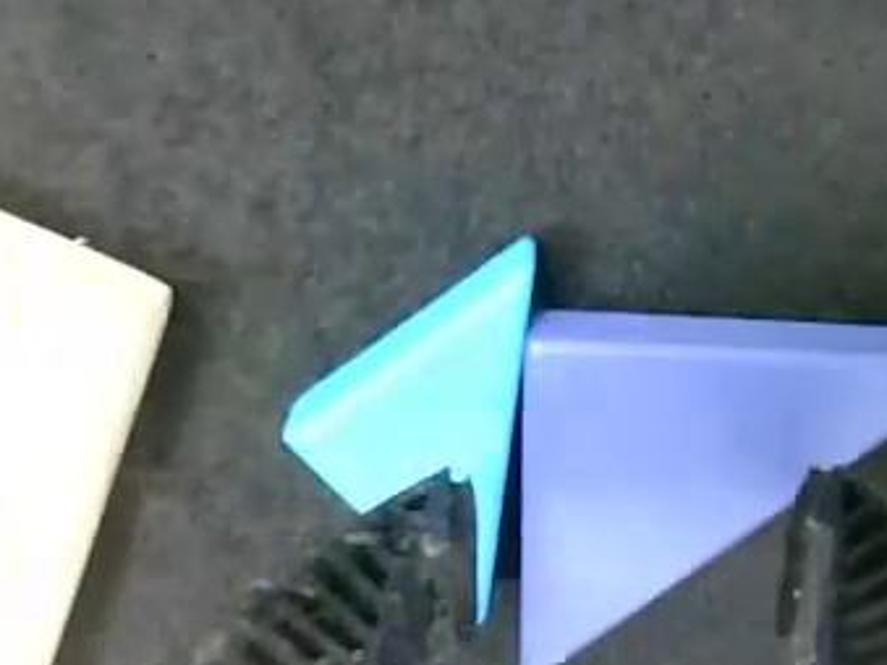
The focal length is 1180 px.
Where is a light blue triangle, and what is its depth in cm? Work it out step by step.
Pixel: (414, 409)
Opposite edges: (300, 397), (513, 428)
Size in the image = √((513 - 300)² + (428 - 397)²) = 215 px
True size ≈ 2.5 cm
Depth = focal length · true size / size in the image = 1180 · 2.5 / 215 = 13.7 cm
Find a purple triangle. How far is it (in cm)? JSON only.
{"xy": [684, 433], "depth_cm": 12.8}
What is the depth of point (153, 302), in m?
0.128
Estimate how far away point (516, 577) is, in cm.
14.8
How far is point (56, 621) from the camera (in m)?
0.150
